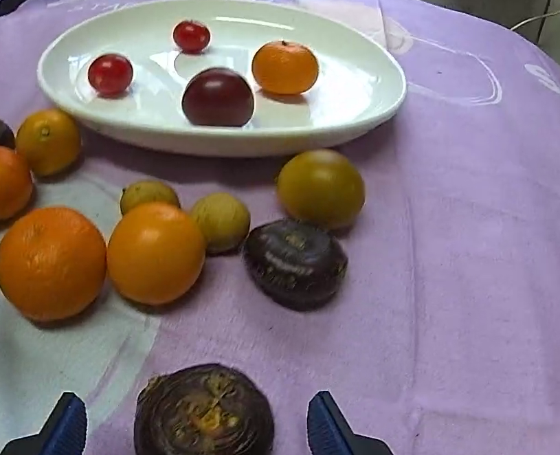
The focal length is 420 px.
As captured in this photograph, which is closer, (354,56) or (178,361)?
(178,361)

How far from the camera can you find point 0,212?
0.172 meters

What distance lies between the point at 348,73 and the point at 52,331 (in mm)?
278

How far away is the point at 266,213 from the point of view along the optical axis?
20.8 centimetres

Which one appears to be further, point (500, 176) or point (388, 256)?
point (500, 176)

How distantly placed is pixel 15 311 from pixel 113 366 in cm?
5.3

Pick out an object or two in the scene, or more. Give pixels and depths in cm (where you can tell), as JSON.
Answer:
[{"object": "dark water chestnut", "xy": [203, 436]}, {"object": "white oval plate", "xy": [374, 113], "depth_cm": 23.1}]

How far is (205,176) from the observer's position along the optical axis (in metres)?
0.221

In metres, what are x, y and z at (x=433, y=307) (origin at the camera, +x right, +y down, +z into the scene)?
(0.069, 0.033, 0.178)

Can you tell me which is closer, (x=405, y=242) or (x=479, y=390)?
(x=479, y=390)

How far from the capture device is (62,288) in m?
0.135

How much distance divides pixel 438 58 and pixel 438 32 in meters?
0.092

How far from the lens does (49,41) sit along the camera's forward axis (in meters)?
0.353

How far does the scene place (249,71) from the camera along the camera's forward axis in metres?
0.309

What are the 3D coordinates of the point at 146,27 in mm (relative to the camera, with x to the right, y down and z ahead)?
(-110, -184, 337)

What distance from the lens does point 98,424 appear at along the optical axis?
0.405 ft

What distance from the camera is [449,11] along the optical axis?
0.534 m

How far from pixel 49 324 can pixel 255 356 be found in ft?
0.274
